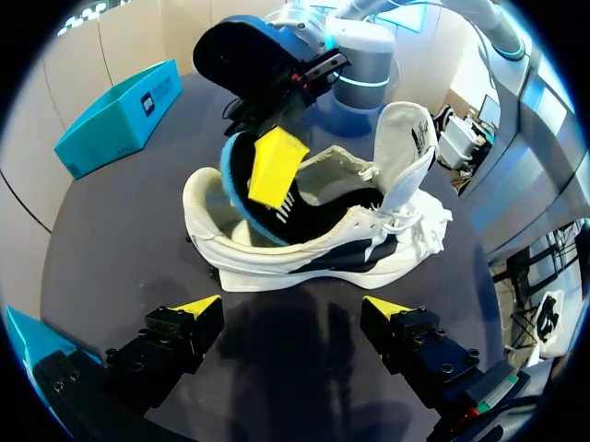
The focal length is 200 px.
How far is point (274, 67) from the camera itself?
11.4 centimetres

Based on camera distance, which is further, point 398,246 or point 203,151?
point 203,151

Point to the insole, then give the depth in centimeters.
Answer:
(238, 184), 10.6 centimeters

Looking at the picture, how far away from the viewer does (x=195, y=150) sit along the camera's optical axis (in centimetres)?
30.2

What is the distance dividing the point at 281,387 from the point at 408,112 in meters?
0.25

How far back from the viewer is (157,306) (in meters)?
0.17

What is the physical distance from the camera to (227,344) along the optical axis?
0.16 meters

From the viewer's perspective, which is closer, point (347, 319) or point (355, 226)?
point (355, 226)

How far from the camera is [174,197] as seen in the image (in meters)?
0.25

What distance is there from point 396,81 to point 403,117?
249.8 cm

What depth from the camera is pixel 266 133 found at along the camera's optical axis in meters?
0.10

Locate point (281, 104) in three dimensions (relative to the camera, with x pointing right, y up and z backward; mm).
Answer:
(-8, 83, -115)

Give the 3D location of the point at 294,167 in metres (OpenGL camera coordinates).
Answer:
(0.001, 0.034, -0.110)

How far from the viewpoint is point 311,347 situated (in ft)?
0.55

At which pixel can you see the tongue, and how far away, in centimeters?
[409, 139], 9.9 centimeters

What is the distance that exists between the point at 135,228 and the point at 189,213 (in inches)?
7.67

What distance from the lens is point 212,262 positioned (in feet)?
0.46

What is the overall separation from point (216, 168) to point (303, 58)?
21.4cm

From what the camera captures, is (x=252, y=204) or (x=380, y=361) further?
(x=380, y=361)
